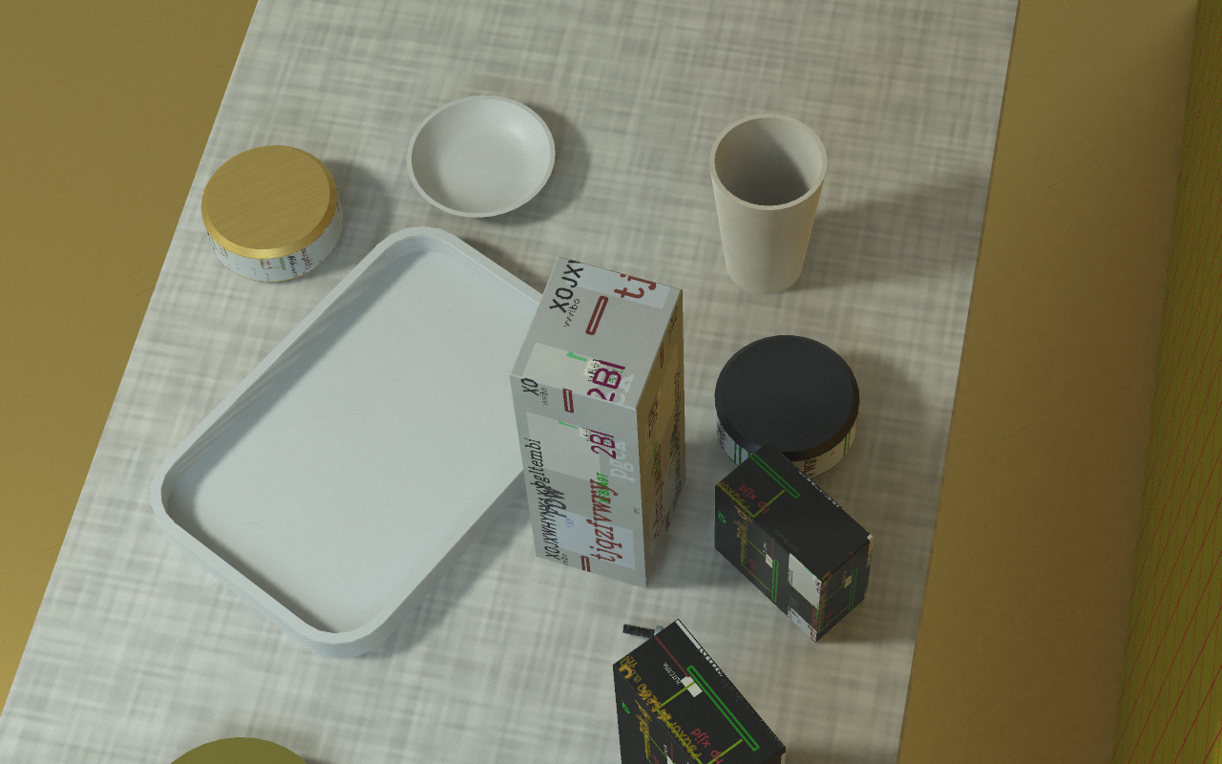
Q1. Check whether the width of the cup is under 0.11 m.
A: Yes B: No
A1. A

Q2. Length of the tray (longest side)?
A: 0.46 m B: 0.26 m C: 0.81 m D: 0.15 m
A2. B

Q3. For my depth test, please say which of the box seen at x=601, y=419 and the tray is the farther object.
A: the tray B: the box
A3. A

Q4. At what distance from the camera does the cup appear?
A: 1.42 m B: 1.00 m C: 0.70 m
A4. A

